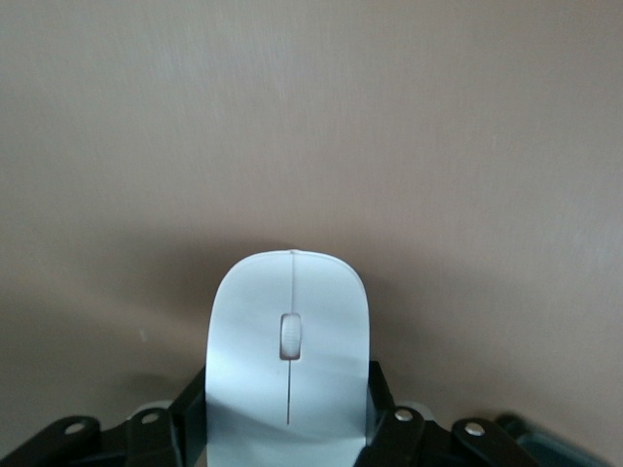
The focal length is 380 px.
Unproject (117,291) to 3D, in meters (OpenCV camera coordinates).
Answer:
(-0.076, 0.021, 0.144)

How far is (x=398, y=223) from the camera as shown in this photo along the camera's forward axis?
15.2 cm

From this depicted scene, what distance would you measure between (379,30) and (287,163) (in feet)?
0.194

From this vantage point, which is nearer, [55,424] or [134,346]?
[55,424]

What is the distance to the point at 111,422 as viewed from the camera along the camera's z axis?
158mm

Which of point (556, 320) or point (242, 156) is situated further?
point (556, 320)

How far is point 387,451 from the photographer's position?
0.092 meters

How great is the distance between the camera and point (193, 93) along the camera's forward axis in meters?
0.134

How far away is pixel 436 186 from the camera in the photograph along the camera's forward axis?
15.1 centimetres

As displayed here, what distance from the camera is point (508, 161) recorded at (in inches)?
5.98

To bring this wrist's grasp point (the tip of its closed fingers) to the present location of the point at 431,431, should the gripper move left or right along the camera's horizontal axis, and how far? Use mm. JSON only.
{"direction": "right", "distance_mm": 45}

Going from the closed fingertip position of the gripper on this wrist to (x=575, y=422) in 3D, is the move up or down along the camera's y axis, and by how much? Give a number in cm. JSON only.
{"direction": "down", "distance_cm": 2.6}

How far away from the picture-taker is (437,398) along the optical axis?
0.555 ft

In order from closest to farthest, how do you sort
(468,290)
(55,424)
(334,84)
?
(55,424), (334,84), (468,290)

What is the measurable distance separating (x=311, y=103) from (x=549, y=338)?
14.6 cm

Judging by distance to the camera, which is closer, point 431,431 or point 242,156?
point 431,431

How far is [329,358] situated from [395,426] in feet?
0.098

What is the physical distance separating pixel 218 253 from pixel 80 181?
0.056 metres

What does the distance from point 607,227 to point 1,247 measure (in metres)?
0.243

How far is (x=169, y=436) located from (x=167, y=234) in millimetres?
70

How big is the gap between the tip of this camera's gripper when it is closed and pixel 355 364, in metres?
0.047

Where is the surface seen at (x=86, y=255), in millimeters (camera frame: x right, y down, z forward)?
(-86, 7, 141)

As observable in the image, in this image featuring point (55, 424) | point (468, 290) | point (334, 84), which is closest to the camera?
point (55, 424)

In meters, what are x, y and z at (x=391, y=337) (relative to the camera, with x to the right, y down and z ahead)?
(0.033, 0.043, 0.162)

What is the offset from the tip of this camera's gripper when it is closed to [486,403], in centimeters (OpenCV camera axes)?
(8.9, 1.4, 0.8)

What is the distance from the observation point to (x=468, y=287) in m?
0.160

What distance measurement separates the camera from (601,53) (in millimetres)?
147
